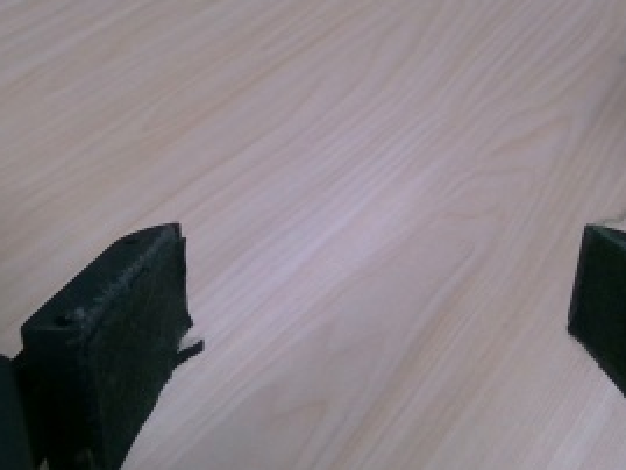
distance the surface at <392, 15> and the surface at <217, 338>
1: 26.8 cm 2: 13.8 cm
1
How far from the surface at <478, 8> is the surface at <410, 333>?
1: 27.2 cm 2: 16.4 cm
1
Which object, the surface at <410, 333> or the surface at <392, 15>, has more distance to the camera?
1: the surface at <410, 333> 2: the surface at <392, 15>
2
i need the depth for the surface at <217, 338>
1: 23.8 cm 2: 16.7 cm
1
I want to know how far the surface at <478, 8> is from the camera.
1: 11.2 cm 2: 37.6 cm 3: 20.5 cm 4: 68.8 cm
2
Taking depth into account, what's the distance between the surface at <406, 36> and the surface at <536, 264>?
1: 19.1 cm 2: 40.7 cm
1
